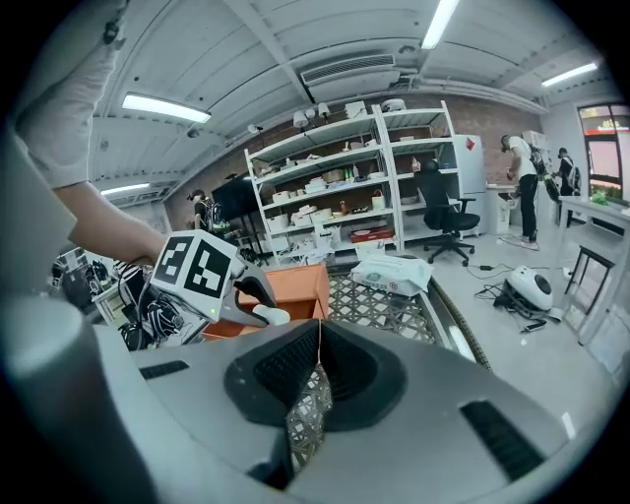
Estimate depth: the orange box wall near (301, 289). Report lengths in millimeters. ~316mm
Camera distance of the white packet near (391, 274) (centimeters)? ~32.4cm
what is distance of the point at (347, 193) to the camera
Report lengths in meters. ~2.432m
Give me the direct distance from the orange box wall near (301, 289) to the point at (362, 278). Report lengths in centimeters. ~16.4cm
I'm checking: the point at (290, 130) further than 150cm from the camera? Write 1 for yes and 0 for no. 1
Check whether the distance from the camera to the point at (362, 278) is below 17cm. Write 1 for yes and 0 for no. 0
